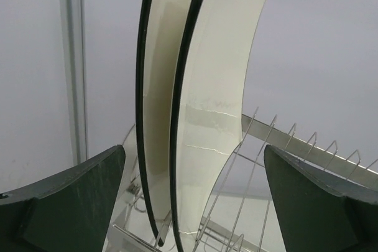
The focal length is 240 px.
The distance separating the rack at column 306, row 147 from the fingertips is 27.5 cm.
